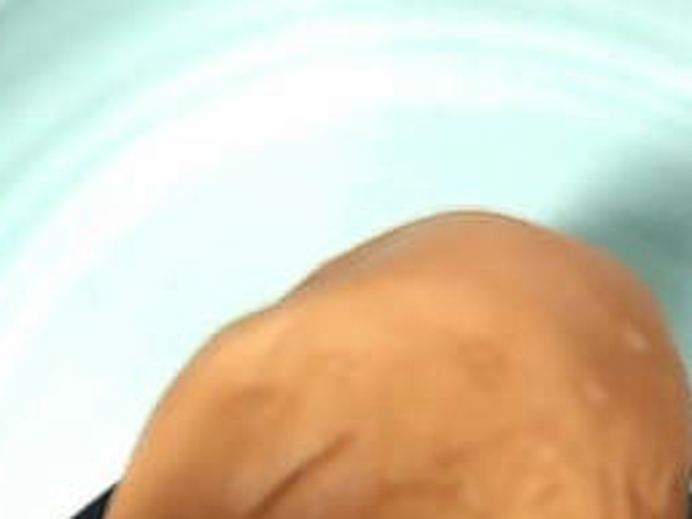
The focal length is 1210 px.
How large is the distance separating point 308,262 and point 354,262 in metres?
0.07

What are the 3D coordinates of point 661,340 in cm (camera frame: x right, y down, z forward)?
(2.7, 0.7, 10.6)

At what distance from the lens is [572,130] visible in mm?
168

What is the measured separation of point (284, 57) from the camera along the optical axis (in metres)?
0.17

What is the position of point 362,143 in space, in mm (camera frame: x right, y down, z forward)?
(2, -17, 174)

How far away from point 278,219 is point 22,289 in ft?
0.13

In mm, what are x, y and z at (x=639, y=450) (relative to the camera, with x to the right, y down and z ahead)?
(23, 15, 94)

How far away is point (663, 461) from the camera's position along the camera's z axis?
96 millimetres

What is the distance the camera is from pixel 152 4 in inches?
6.75

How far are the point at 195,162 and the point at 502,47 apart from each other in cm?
4.7

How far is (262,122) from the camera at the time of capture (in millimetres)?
176

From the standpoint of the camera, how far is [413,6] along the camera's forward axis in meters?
0.17

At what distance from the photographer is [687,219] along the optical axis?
0.537ft

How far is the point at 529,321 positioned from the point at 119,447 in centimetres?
9.7

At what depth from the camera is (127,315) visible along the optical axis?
178mm

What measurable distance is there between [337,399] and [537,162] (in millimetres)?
85

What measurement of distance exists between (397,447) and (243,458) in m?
0.01

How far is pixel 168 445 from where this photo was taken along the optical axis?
9.6 cm
